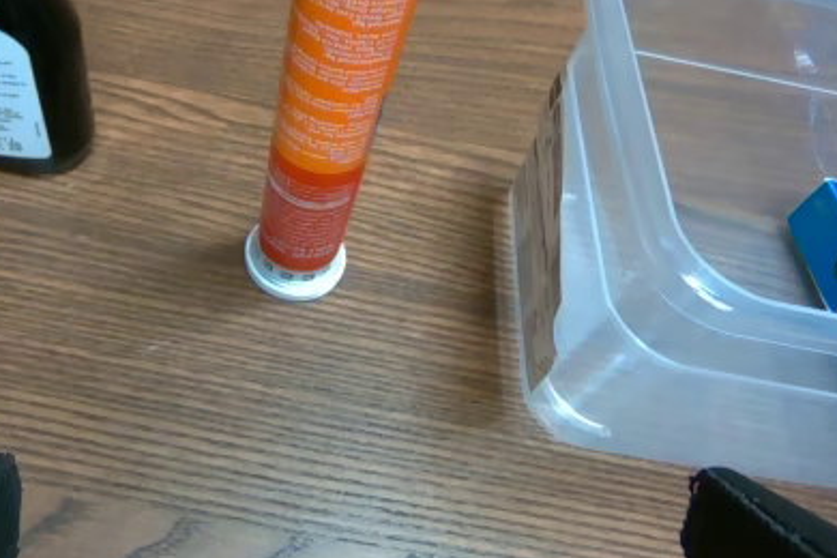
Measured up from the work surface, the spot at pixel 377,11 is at 11.5 centimeters.
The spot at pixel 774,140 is 4.5 centimeters above the work surface.
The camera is 20.2 centimeters above the work surface.
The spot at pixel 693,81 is 6.6 centimeters above the work surface.
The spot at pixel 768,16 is 9.6 centimeters above the work surface.
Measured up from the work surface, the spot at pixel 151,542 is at 0.0 centimeters.
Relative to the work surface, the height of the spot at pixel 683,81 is 6.5 centimeters.
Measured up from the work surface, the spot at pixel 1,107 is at 3.5 centimeters.
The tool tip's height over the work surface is 10.7 centimeters.
